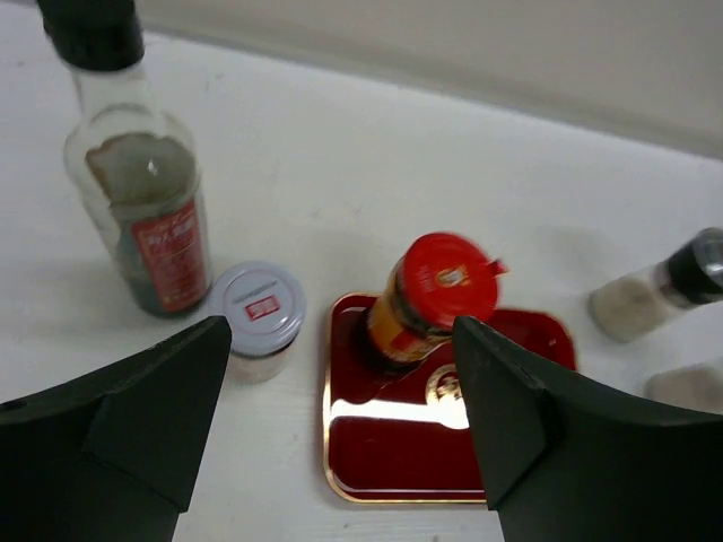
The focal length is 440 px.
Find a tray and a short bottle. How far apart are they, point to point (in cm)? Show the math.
Tray: pixel (398, 439), depth ≈ 35.5 cm
Short bottle: pixel (636, 304), depth ≈ 41.6 cm
Gap in the image plane ≈ 25.7 cm
Depth gap = 41.6 - 35.5 = 6.1 cm
Straight-line distance = sqrt(gap in the image plane^2 + depth gap^2) = sqrt(25.7^2 + 6.1^2) = 26.4 cm
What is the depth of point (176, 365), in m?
0.108
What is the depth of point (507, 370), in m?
0.098
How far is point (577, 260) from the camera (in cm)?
49.2
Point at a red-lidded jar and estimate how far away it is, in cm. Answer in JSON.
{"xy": [443, 281], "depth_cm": 26.9}
